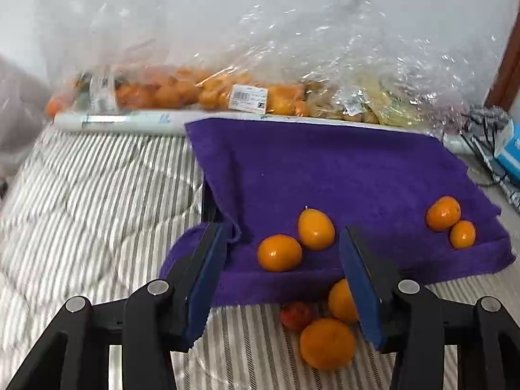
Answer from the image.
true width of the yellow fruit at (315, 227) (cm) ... 3
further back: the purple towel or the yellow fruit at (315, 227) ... purple towel
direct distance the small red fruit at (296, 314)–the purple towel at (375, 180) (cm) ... 21
